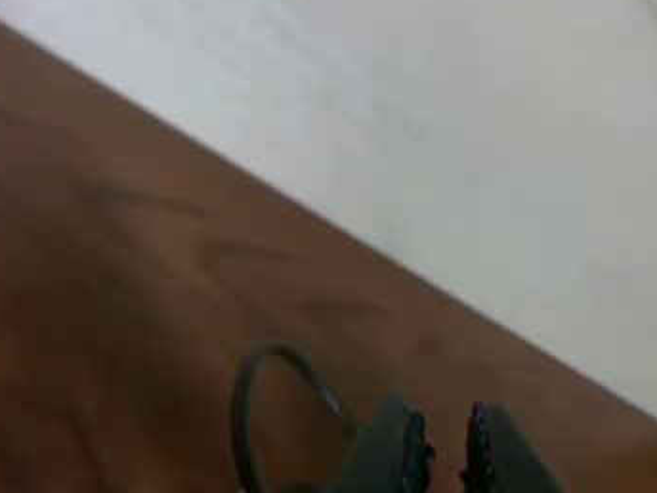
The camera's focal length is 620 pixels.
camera range to the point at (245,342) = 49.8 cm
farther of the point at (549,329) and the point at (41,41) = The point at (549,329)
the point at (167,199) distance to camera = 51.1 cm
est. distance the point at (167,199) to the point at (216,71) = 10.8 cm
the point at (245,342) to the point at (41,41) straight line = 27.4 cm
